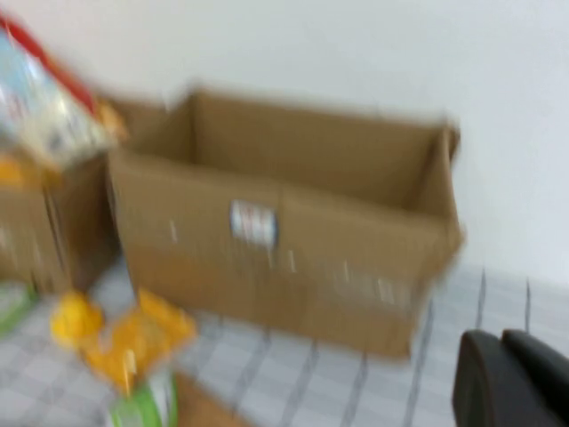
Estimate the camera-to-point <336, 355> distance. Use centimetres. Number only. 52
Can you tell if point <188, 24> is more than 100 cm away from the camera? No
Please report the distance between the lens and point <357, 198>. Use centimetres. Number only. 58
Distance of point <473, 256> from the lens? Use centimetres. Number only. 62
